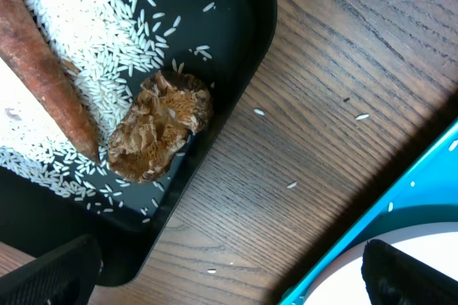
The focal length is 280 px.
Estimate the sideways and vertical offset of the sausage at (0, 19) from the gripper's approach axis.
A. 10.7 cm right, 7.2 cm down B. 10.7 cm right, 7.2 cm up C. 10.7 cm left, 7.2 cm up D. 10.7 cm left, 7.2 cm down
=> C
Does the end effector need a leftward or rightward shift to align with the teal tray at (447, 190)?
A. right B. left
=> A
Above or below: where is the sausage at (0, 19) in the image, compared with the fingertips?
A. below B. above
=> B
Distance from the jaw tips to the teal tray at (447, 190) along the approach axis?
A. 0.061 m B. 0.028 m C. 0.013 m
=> A
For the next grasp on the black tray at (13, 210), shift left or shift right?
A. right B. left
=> B
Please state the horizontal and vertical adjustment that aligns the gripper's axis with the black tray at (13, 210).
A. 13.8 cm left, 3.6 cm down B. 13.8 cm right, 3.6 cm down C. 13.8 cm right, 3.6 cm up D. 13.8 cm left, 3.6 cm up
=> A
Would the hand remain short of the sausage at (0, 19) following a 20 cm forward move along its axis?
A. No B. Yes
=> A
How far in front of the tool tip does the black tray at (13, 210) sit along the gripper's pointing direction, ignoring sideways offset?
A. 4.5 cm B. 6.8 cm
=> B
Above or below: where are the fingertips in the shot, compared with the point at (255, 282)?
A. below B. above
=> B
